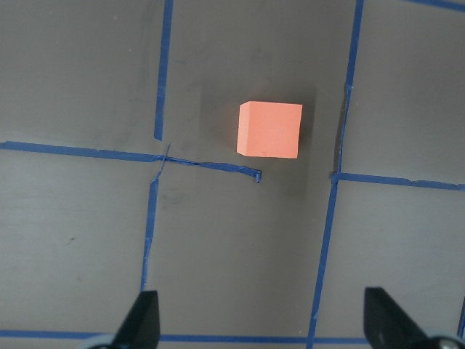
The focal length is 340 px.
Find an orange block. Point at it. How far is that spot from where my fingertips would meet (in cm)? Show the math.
Where the fingertips would meet: pixel (259, 297), depth ≈ 16.0 cm
Orange block: pixel (269, 125), depth ≈ 37.1 cm
Ahead = object depth - fingertip depth = 37.1 - 16.0 = 21.1 cm
Right of the fingertips ≈ 2.7 cm
Down from the fingertips ≈ -11.3 cm
Distance = √(ahead² + right² + down²) = √(21.1² + 2.7² + (-11.3)²) = 24.1 cm
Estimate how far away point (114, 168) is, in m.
0.41
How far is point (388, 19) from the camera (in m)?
0.43
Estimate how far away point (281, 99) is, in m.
0.43
